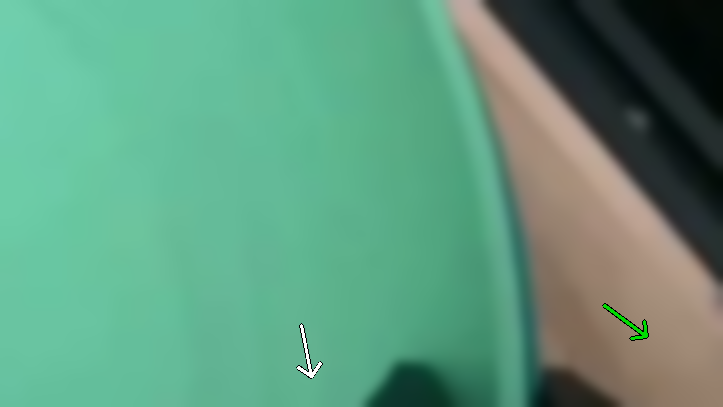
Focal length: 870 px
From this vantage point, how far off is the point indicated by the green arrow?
roughly 5.8 inches
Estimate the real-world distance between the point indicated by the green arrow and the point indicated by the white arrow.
roughly 2.4 inches
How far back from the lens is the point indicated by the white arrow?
roughly 5.0 inches
